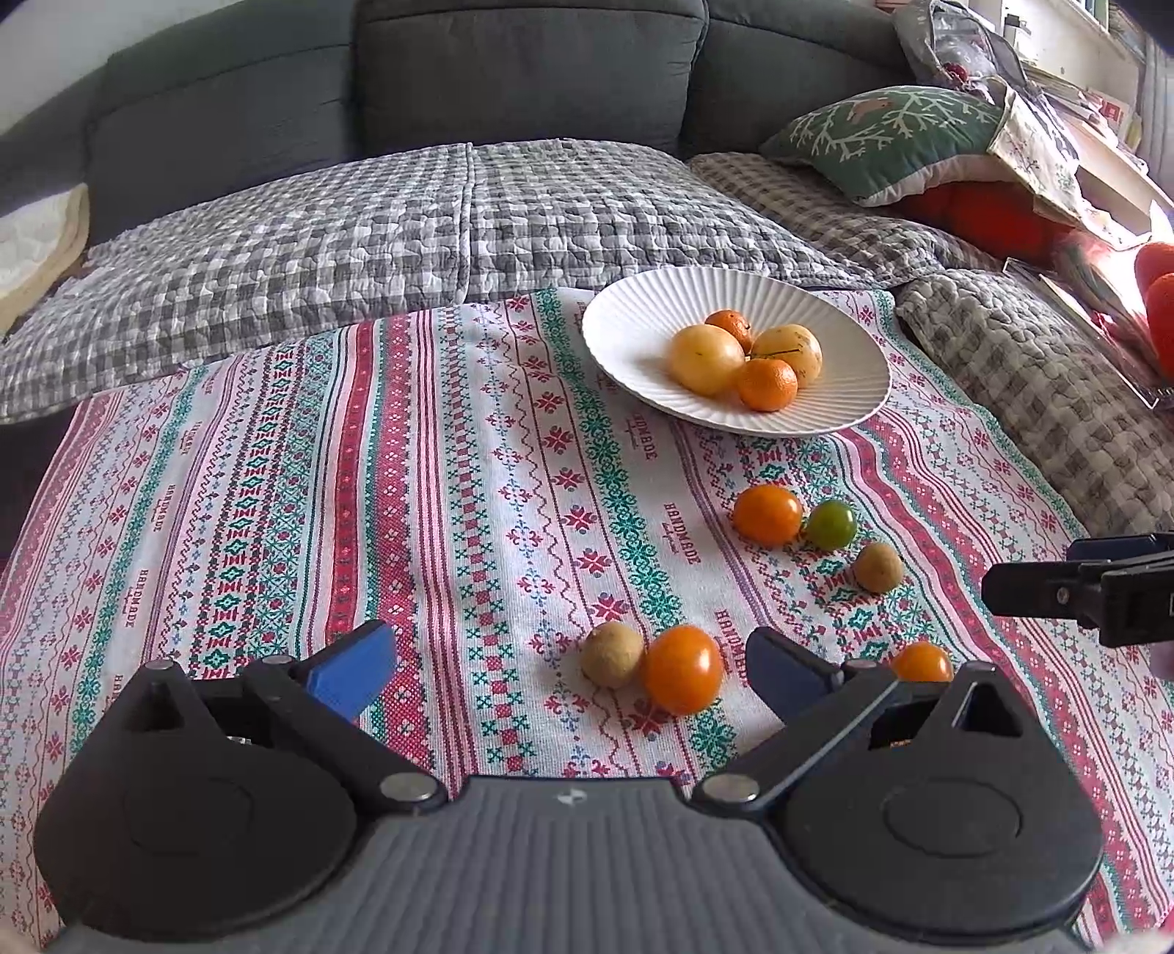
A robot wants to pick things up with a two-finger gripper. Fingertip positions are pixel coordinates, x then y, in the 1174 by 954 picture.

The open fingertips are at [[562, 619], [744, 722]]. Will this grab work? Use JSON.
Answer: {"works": true}

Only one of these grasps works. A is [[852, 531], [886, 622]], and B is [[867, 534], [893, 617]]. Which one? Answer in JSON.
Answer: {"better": "B", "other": "blocked"}

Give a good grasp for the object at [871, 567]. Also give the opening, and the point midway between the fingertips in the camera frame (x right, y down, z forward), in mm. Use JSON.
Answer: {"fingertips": [[841, 577], [906, 569]], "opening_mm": 42, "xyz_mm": [153, 36, 244]}

